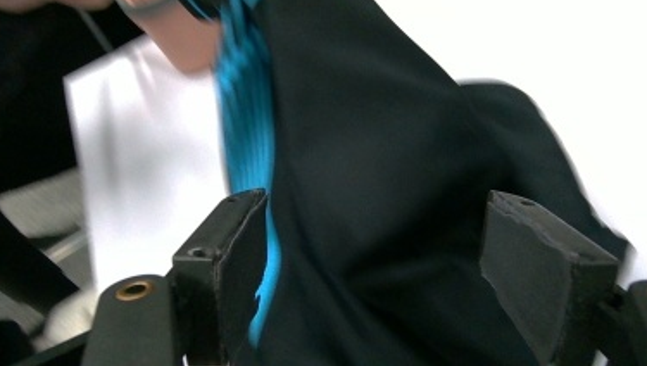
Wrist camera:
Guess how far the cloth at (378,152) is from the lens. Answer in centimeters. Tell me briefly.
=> The cloth at (378,152) lies at roughly 15.5 centimeters from the camera.
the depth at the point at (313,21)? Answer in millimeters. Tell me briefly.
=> The camera is separated from the point at (313,21) by 158 millimeters.
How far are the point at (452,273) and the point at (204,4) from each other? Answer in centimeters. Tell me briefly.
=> The point at (204,4) lies at a distance from the point at (452,273) of about 16.5 centimeters.
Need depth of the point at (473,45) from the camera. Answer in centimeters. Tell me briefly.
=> From where the picture was taken, the point at (473,45) is about 31.8 centimeters away.
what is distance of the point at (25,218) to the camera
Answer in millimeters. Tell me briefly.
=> Relative to the camera, the point at (25,218) sits at a depth of 1376 millimeters.
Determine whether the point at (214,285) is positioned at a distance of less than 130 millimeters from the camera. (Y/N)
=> Y.
